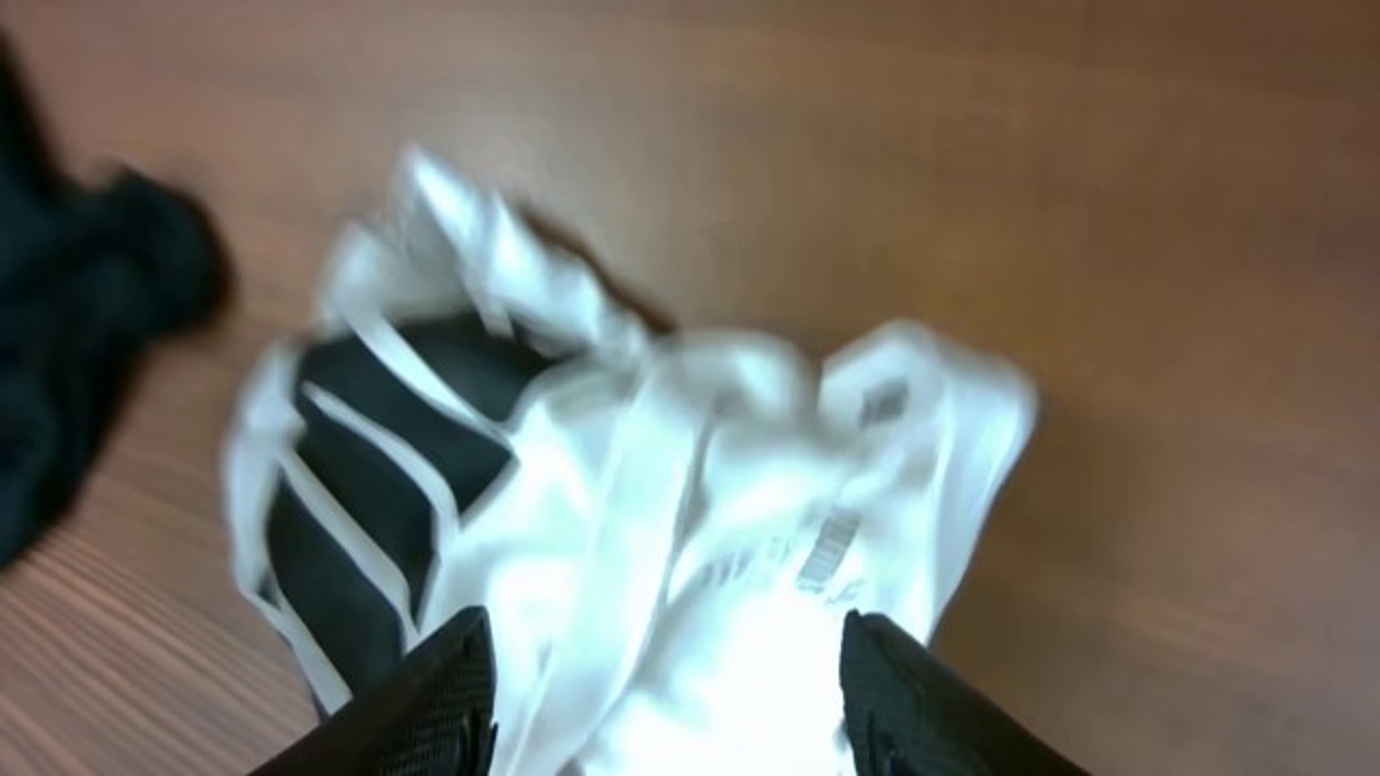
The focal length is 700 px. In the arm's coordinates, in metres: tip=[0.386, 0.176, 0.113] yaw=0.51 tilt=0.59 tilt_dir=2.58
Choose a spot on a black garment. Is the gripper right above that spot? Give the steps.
Black garment: at (113, 268)
Where the gripper would land: (767, 568)
Gap right in the picture ≈ -0.295 m
Gap up in the picture ≈ 0.100 m
Picture right, in the arm's axes = (cos(yaw), sin(yaw)) = (cos(0.51), sin(0.51)) = (0.873, 0.488)
Picture up, in the arm's axes = (-sin(yaw), cos(yaw)) = (-0.488, 0.873)
Move = gap right · picture right + gap up · picture up = -0.295 · (0.873, 0.488) + 0.100 · (-0.488, 0.873) = (-0.306, -0.057) m
Target = tip + move = (0.386, 0.176) + (-0.306, -0.057) = (0.080, 0.119) m
Distance to move = √((-0.306)² + (-0.057)²) = 0.311 m
Lined up (within 0.02 m)? 0.311 ≥ 0.02, so no
